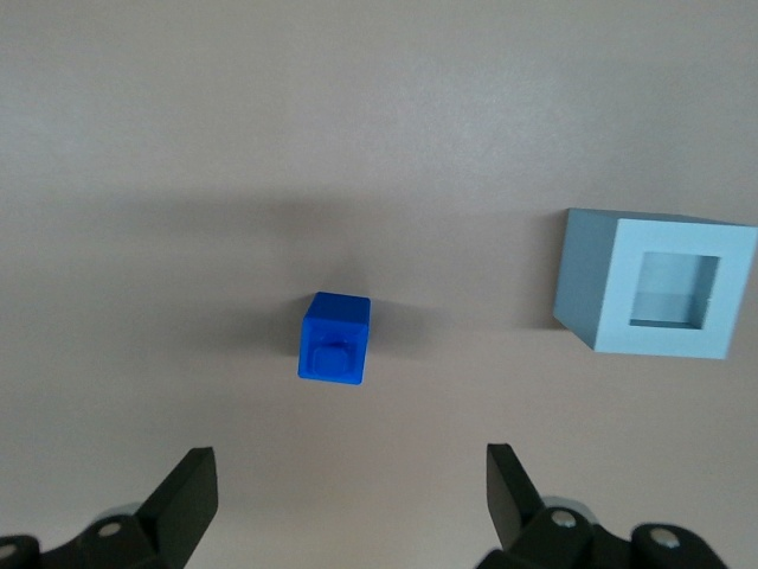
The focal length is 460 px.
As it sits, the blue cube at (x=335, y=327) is 3.2 inches tall.
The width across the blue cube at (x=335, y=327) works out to 1.8 inches.
